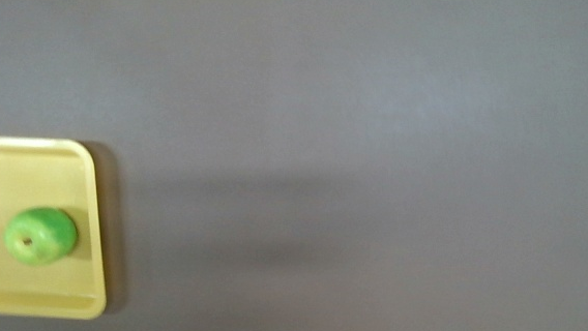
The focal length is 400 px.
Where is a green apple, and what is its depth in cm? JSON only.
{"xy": [40, 235], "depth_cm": 53.0}
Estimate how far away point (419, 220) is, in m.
0.547
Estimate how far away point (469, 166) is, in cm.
52.5
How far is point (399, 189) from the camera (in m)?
0.540
